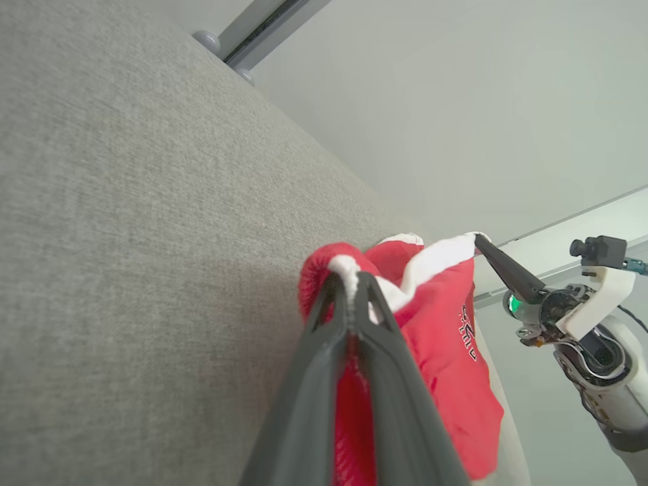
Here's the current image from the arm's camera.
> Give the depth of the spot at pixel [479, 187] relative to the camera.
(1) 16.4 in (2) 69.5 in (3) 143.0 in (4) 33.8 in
4
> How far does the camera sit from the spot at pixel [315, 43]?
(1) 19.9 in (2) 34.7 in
1
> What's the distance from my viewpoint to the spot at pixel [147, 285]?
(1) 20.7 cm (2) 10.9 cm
2
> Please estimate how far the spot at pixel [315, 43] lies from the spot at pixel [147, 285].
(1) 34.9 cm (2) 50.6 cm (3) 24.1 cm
2
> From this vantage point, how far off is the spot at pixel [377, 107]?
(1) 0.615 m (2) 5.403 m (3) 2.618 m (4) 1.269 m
1
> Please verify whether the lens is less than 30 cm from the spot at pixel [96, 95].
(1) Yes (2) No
1
